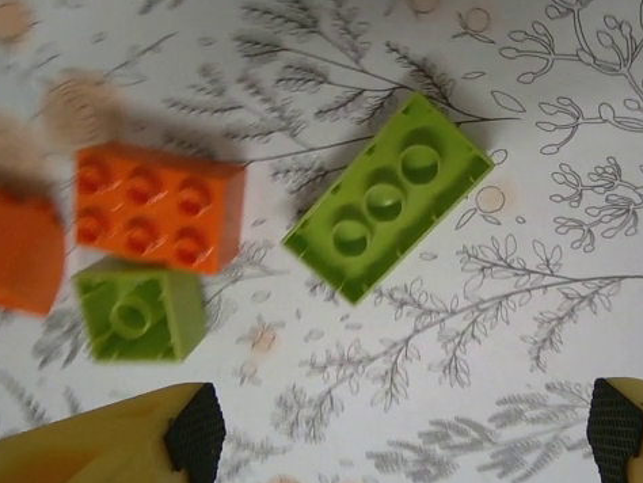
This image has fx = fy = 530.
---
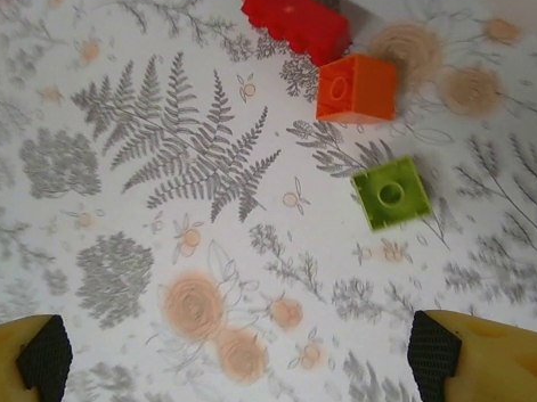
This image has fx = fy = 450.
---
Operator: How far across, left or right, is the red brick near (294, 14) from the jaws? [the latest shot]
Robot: Should be 0.033 m right.
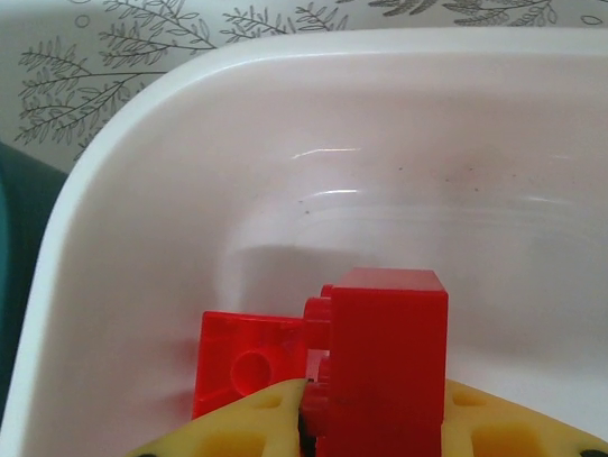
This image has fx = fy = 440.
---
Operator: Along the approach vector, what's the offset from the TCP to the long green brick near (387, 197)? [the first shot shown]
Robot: Looks like 0.079 m.
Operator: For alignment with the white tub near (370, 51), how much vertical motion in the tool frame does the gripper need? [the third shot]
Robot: Target offset 0.068 m up.
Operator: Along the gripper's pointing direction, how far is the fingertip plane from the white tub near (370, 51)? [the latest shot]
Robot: 0.025 m from the fingertips.
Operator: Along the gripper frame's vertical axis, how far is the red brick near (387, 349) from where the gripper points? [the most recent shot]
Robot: Just 0.026 m up.
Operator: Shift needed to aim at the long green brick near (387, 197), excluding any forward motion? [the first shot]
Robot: 0.005 m left and 0.004 m up in the gripper frame.
